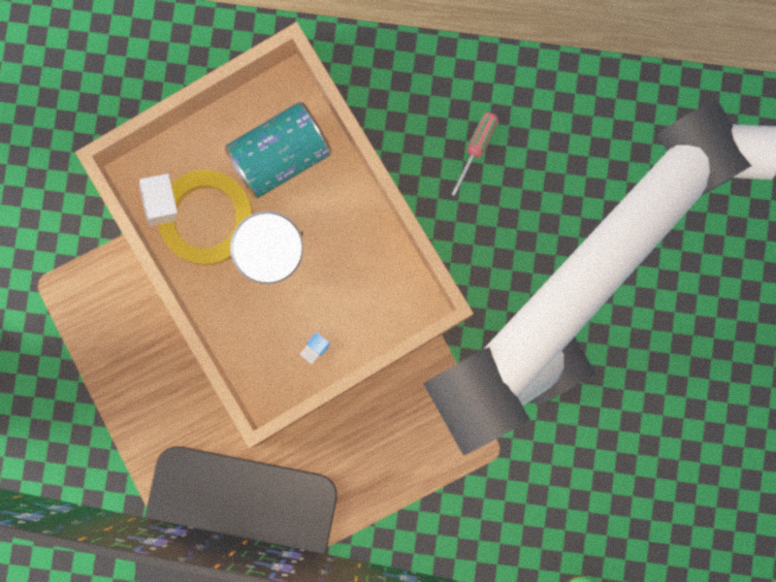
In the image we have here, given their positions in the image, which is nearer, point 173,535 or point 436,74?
point 173,535

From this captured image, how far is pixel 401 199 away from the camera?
1.681m

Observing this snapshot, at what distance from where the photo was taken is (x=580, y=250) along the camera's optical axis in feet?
4.755

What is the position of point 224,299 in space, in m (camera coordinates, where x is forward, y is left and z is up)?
(1.744, 0.197, -0.010)

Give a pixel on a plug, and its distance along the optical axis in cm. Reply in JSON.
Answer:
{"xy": [314, 348], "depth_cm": 172.6}

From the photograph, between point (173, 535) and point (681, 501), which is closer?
point (173, 535)

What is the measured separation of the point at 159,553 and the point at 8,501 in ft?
0.832

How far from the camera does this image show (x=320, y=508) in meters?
1.716

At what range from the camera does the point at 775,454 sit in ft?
5.671

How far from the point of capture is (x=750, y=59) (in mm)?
2644

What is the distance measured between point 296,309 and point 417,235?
0.181 m

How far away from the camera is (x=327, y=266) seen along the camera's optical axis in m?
1.747

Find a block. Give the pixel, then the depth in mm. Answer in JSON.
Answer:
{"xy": [158, 200], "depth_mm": 1682}

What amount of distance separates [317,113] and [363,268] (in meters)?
0.198

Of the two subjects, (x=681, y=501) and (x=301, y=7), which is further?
(x=301, y=7)

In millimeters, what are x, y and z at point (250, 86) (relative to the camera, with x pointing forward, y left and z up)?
(1766, 168, 249)

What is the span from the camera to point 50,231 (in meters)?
1.756

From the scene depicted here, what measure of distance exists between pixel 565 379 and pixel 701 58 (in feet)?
4.249

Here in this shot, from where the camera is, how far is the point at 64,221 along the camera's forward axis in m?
1.757
